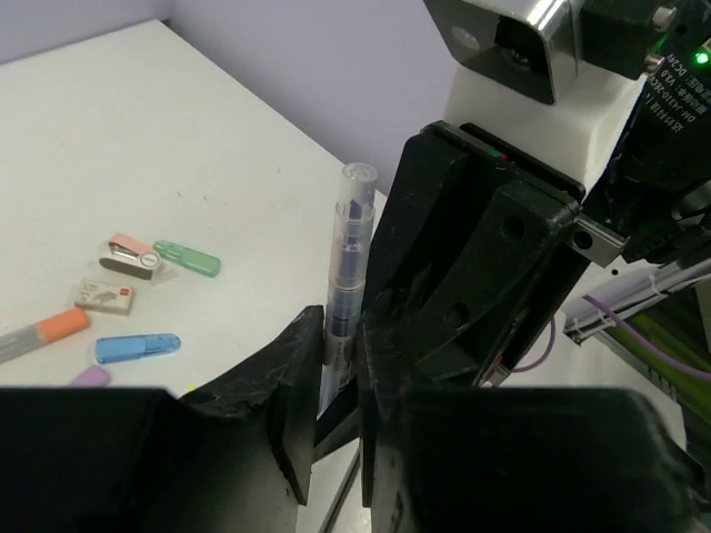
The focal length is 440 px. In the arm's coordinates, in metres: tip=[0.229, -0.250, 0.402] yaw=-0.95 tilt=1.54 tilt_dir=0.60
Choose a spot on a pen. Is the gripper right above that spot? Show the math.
Pen: pixel (347, 244)
Where the gripper would land: (337, 319)
Gap right in the picture ≈ -0.015 m (as if seen from straight overhead; perspective puts the point's pixel right of the landing spot)
Gap up in the picture ≈ -0.003 m
Picture right, in the arm's axes = (cos(yaw), sin(yaw)) = (cos(-0.95), sin(-0.95)) = (0.582, -0.813)
Picture up, in the arm's axes = (-sin(yaw), cos(yaw)) = (0.813, 0.582)
Move = gap right × picture right + gap up × picture up = -0.015 × (0.582, -0.813) + (-0.003) × (0.813, 0.582) = (-0.011, 0.010) m
New position = tip + move = (0.229, -0.250) + (-0.011, 0.010) = (0.218, -0.240) m
Length of the move = √((-0.011)² + 0.010²) = 0.015 m
Lined up (within 0.02 m)? 0.015 < 0.02, so yes
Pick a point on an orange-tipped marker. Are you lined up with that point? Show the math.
Orange-tipped marker: pixel (44, 332)
Where the gripper would land: (337, 319)
Gap right in the picture ≈ -0.166 m
Gap up in the picture ≈ 0.136 m (as if seen from straight overhead; perspective puts the point's pixel below the landing spot)
Picture right, in the arm's axes = (cos(yaw), sin(yaw)) = (cos(-0.95), sin(-0.95)) = (0.582, -0.813)
Picture up, in the arm's axes = (-sin(yaw), cos(yaw)) = (0.813, 0.582)
Move = gap right × picture right + gap up × picture up = -0.166 × (0.582, -0.813) + 0.136 × (0.813, 0.582) = (0.014, 0.214) m
New position = tip + move = (0.229, -0.250) + (0.014, 0.214) = (0.243, -0.036) m
Length of the move = √(0.014² + 0.214²) = 0.214 m
Lined up (within 0.02 m)? 0.214 ≥ 0.02, so no
